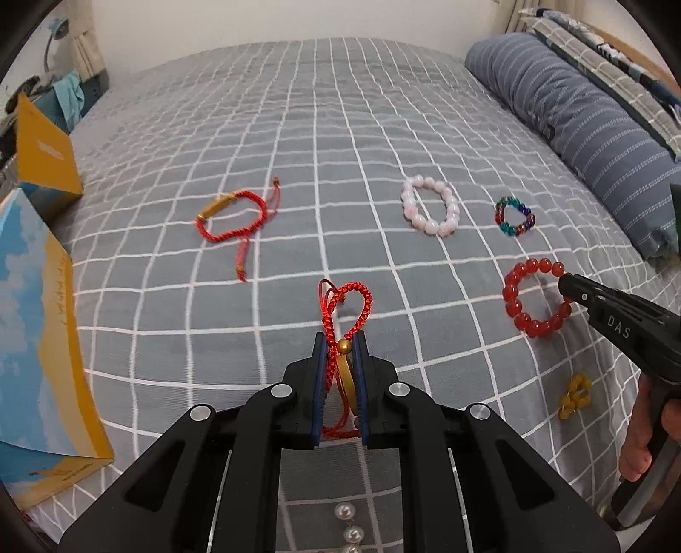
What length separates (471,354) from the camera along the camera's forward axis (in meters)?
0.158

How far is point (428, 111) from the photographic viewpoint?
1.359 ft

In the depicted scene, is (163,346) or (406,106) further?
(406,106)

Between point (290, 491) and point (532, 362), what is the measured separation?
0.193 meters

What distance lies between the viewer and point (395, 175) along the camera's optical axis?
0.265m

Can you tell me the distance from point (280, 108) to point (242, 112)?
68 mm

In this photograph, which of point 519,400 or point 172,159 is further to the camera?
point 172,159

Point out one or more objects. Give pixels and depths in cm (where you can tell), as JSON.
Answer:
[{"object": "pale pink bead bracelet", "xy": [430, 206]}, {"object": "pearl strand", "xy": [349, 528]}, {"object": "red braided cord bracelet", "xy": [349, 306]}, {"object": "grey checked bedspread", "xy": [297, 127], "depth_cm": 32.9}]

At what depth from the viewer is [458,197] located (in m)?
0.250

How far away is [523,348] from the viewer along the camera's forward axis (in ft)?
0.530

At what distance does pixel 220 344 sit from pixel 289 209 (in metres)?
0.129

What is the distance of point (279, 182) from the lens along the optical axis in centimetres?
24.8

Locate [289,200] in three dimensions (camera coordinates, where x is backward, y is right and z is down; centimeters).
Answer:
(-23.1, -4.5, -7.3)

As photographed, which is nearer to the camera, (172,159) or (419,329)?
(419,329)

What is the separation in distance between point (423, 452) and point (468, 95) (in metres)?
0.819

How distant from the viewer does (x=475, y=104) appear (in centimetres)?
50.1

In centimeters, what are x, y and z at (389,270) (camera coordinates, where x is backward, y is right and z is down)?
(-18.9, 3.7, -0.6)

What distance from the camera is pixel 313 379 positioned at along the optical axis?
84 millimetres
